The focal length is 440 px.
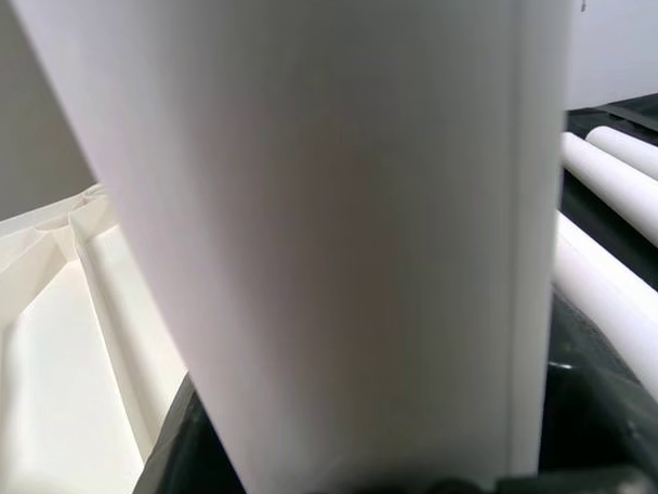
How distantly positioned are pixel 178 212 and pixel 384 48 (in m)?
0.031

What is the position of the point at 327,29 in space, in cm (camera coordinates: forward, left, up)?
(4.4, 0.0, 2.2)

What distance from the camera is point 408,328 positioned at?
0.192 feet

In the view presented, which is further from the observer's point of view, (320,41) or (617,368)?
(617,368)

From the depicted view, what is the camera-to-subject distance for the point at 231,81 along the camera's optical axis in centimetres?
4.6

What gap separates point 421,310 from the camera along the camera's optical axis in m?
0.058

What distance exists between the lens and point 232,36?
44 mm

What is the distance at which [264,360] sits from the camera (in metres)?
0.061

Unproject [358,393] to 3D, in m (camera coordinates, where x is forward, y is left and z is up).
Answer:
(0.062, -0.004, -0.021)

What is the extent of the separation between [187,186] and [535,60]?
4.5cm

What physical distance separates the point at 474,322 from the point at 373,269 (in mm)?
18

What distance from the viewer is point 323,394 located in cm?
6.3

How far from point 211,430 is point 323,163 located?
0.158 feet

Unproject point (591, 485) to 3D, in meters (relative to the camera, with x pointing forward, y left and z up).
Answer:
(0.052, -0.031, -0.028)

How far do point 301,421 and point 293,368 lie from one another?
0.39 inches

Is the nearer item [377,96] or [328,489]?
[377,96]

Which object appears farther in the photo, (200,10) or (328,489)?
(328,489)

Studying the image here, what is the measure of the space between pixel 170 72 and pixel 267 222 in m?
0.019

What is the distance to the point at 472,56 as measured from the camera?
4.9 cm

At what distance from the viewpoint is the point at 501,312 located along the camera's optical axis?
2.44 inches

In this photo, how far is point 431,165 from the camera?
0.051 m
